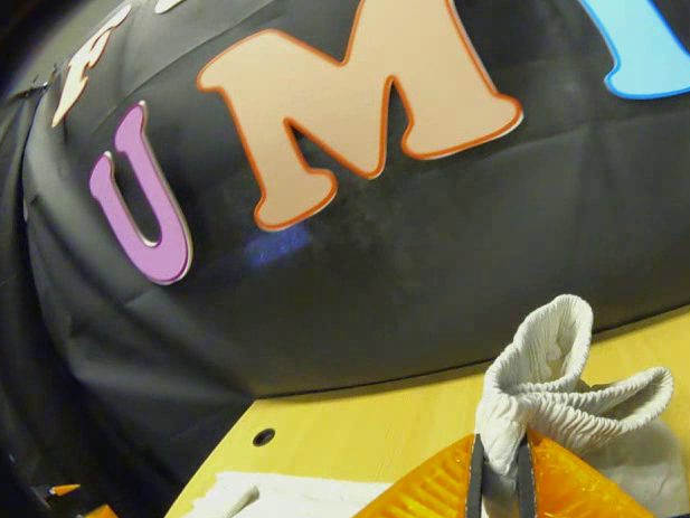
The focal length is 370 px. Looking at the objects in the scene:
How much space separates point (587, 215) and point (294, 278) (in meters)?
0.381

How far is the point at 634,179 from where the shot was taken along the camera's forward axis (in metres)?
0.278

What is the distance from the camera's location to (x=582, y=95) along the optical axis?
269 millimetres

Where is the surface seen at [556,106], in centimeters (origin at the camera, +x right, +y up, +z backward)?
(19.2, 18.2, -28.5)

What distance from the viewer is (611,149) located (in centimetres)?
27.8

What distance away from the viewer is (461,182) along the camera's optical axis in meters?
0.356

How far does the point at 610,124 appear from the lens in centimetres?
26.8

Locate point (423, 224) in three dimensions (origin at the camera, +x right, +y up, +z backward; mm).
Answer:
(86, 44, -392)

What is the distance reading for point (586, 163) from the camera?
0.295m

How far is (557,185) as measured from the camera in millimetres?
316

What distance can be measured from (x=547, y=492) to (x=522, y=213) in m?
0.338

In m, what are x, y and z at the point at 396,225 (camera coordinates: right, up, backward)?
(0.058, 0.043, -0.405)

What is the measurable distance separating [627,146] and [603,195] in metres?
0.070

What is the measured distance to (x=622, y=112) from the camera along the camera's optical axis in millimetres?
258

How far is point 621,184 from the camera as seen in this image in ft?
0.940
